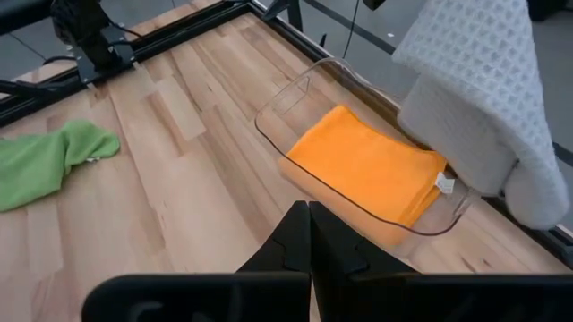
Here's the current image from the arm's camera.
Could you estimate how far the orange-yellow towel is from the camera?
Approx. 40.0 centimeters.
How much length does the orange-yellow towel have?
Approx. 20.2 centimeters.
